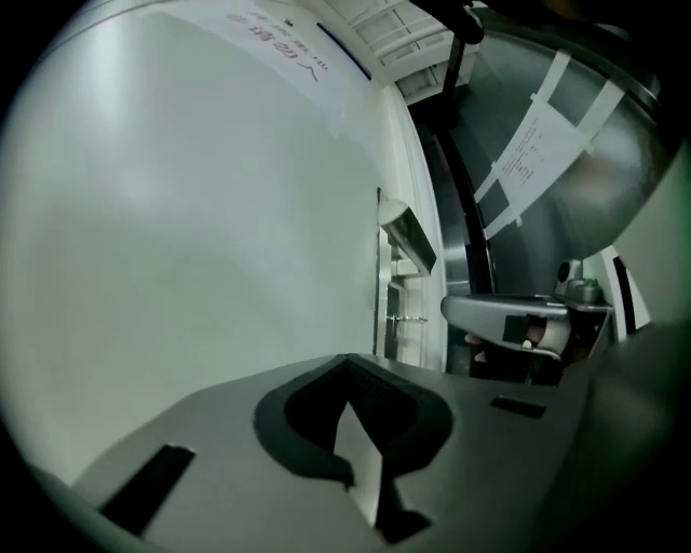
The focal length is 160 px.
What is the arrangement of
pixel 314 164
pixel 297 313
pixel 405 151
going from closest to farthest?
pixel 297 313, pixel 314 164, pixel 405 151

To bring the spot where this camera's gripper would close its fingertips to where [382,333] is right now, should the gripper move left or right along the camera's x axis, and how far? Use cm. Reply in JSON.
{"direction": "right", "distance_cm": 3.7}

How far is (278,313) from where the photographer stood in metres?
0.098

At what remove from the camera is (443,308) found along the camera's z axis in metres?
0.131

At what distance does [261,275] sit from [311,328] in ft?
0.175

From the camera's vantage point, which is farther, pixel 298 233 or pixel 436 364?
pixel 436 364

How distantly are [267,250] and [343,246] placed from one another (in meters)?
0.079

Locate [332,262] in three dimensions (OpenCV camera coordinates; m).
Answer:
(-0.012, -0.012, 0.142)

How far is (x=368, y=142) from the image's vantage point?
237 millimetres

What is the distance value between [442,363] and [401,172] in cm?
42.2

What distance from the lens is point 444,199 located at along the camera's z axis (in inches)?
21.65

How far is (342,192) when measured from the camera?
0.165 metres

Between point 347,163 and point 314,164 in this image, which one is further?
point 347,163

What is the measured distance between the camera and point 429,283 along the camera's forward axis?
275 mm

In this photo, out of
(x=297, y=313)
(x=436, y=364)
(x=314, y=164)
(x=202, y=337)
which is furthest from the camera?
(x=436, y=364)

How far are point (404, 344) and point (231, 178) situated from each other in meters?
0.267

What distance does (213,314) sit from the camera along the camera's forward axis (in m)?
0.069

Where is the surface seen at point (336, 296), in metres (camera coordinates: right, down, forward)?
(-0.008, 0.017, 0.143)

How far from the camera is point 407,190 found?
1.016 ft

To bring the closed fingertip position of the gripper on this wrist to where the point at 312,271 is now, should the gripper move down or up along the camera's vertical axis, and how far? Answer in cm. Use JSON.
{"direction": "up", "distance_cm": 5.8}

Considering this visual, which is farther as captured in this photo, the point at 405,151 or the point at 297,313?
the point at 405,151

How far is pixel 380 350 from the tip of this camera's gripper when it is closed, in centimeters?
8.6

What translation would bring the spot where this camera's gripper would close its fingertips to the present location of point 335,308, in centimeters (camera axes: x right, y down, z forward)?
(-1.7, -2.6, 3.0)

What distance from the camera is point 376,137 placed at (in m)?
0.271

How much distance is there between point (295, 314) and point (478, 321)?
13.6cm

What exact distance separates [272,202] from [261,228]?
0.86 inches

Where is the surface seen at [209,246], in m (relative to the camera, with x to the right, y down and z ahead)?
(-0.071, -0.016, 0.070)
